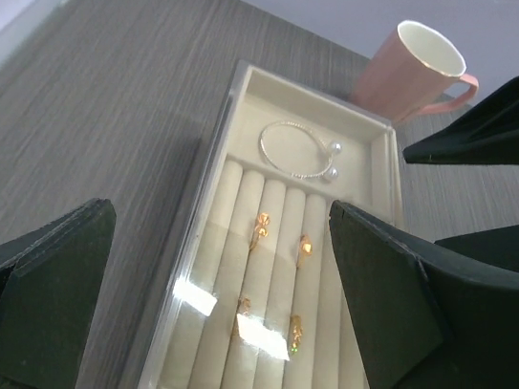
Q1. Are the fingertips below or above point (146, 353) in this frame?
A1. above

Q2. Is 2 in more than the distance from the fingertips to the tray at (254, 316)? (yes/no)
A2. no

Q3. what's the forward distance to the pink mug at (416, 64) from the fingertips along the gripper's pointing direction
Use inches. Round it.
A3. 9 in

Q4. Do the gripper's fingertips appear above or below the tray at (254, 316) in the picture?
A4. above

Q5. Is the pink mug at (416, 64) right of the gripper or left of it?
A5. right

